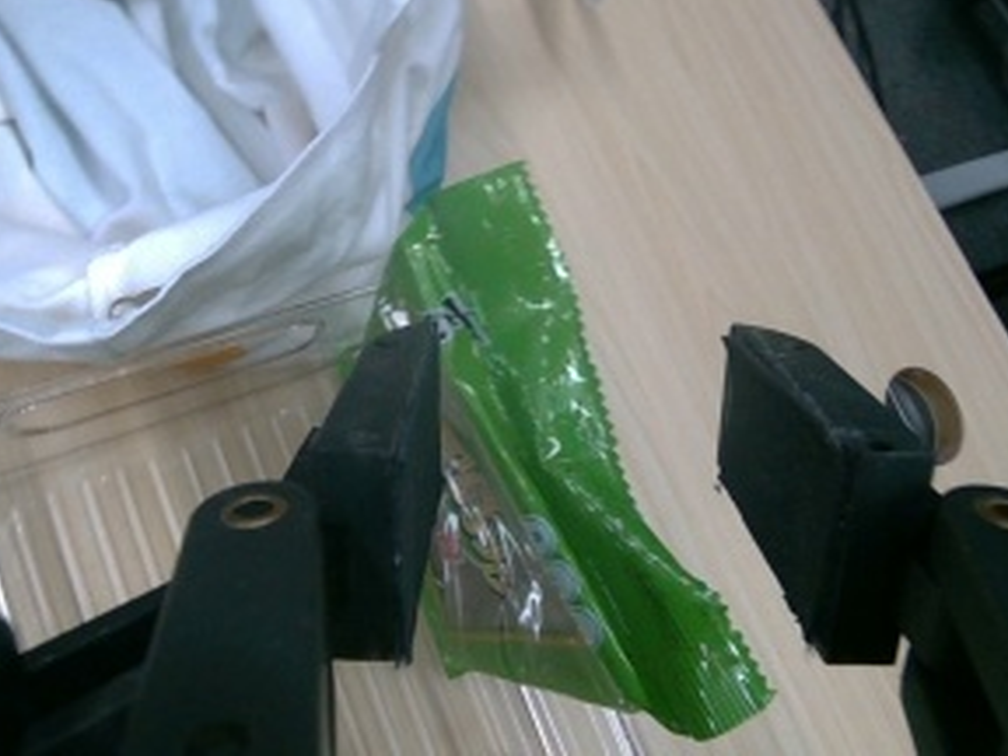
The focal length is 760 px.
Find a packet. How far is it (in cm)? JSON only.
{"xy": [565, 607], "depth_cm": 15.0}
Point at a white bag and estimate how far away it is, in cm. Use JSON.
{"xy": [113, 103], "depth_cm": 26.4}
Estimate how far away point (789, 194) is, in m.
0.386
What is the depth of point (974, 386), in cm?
38.9
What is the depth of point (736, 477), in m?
0.098
